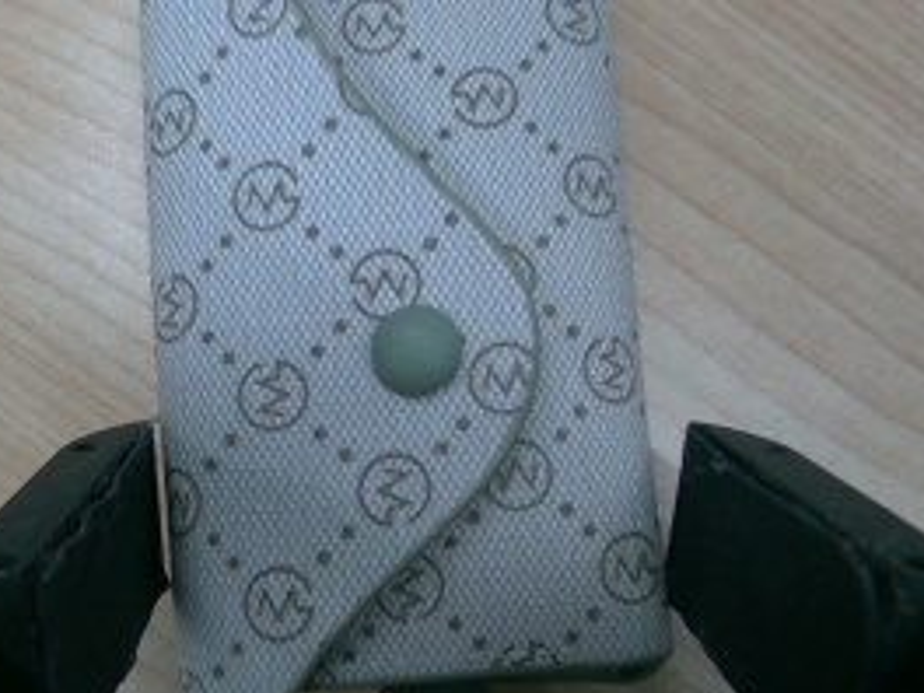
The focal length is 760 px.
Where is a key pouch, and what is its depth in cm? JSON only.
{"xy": [411, 509], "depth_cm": 7.4}
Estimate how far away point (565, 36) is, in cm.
8.8
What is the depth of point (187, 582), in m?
0.08
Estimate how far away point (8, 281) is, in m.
0.12
